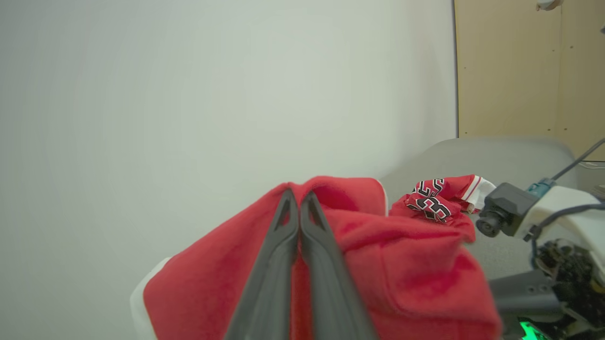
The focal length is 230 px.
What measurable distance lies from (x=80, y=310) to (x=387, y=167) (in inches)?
52.42

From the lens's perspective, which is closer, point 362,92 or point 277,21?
point 277,21

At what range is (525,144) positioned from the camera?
94.4 centimetres

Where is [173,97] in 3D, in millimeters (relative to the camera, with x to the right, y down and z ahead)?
(-359, -230, 620)

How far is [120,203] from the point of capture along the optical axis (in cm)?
57.3

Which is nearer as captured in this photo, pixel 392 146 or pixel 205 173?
pixel 205 173

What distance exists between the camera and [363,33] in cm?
103.5

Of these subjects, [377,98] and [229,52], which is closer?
[229,52]

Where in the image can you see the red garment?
(378,264)

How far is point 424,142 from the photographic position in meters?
1.518

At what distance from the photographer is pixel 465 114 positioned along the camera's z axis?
60.36 inches

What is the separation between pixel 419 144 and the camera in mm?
1480

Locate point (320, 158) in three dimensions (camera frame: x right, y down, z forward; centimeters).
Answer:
(6.9, -9.1, 96.3)

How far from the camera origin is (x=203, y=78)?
0.661 meters

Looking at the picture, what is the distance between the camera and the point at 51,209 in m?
0.492

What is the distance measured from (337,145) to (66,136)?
0.869 meters

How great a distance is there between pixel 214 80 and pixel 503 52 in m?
1.665

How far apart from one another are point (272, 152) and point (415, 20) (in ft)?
3.995
